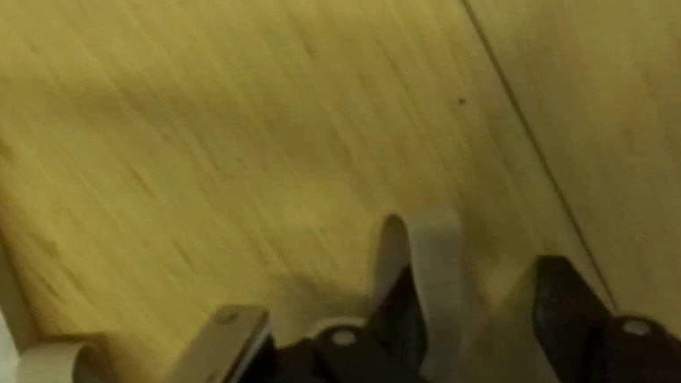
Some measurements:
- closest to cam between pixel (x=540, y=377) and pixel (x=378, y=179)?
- Pixel (x=378, y=179)
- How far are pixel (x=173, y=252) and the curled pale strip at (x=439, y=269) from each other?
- About 6.1 centimeters
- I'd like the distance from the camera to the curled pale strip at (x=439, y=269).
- About 14.9 centimeters
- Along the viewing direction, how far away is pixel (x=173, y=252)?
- About 15.2 centimeters
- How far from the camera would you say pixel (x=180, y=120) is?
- About 13.9 centimeters
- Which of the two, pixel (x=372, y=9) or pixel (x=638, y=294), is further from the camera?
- Pixel (x=638, y=294)
